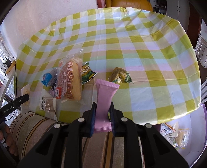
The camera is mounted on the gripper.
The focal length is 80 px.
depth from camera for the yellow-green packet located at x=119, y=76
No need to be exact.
The yellow-green packet located at x=119, y=76 sits about 7 inches away.
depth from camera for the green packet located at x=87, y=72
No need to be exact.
The green packet located at x=87, y=72 sits about 8 inches away.
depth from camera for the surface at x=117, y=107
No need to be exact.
The surface at x=117, y=107 sits about 6 inches away.
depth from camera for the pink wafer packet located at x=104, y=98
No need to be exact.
The pink wafer packet located at x=104, y=98 sits about 4 inches away.
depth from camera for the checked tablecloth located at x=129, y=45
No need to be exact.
The checked tablecloth located at x=129, y=45 sits about 11 inches away.
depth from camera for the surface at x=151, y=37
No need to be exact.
The surface at x=151, y=37 sits about 11 inches away.
